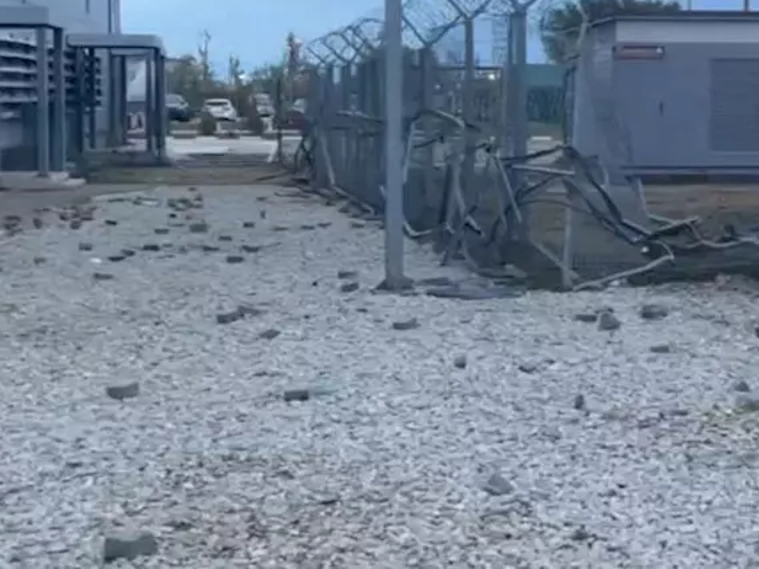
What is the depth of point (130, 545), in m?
5.992
